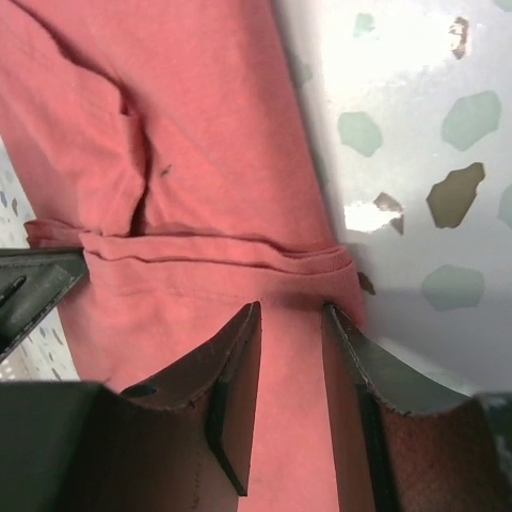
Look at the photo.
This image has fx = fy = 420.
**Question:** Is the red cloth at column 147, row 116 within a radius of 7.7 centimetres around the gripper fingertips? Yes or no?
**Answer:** no

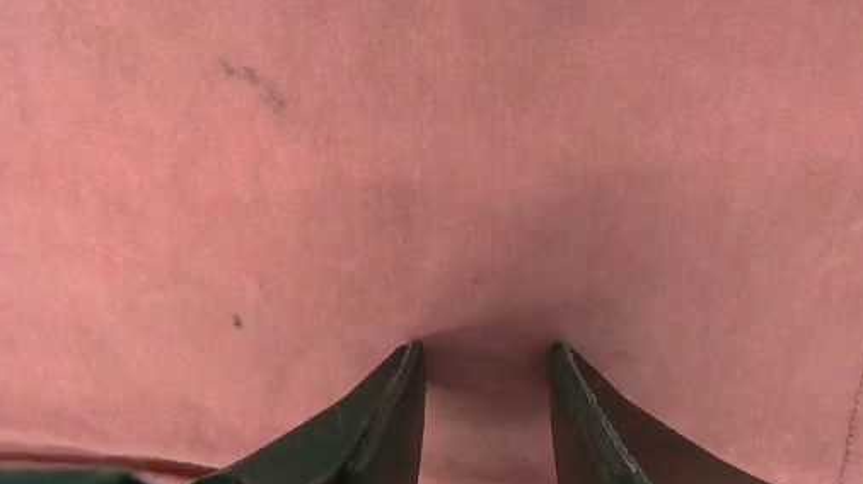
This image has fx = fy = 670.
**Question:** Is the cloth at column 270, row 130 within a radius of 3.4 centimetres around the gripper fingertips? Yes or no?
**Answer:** no

